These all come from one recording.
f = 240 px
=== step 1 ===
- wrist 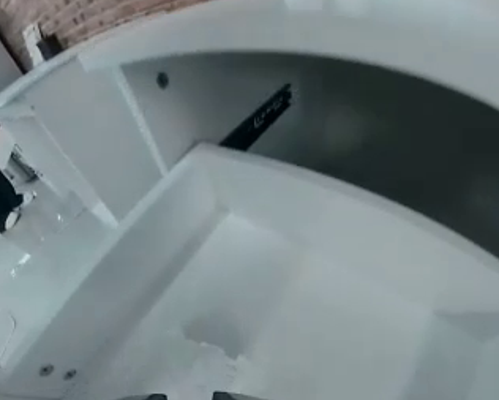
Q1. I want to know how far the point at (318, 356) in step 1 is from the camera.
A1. Approx. 6.5 inches.

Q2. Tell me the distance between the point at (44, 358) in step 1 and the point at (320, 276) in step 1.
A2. Approx. 9.8 inches.

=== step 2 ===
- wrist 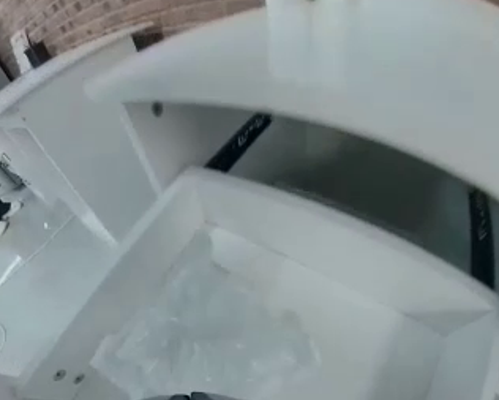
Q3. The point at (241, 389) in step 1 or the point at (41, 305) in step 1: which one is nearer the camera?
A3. The point at (241, 389) in step 1.

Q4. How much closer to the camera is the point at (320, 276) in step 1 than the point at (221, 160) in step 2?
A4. 4.8 inches.

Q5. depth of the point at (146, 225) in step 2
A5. Approx. 8.3 inches.

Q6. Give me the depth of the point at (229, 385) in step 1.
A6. Approx. 5.9 inches.

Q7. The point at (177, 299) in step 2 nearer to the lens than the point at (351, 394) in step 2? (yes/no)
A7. No.

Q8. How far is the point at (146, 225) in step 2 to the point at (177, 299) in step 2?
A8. Approx. 3.4 inches.

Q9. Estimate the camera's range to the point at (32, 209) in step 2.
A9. Approx. 48.6 inches.

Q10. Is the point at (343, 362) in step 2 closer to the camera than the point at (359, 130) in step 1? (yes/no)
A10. Yes.

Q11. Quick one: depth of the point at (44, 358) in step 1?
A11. Approx. 4.5 inches.

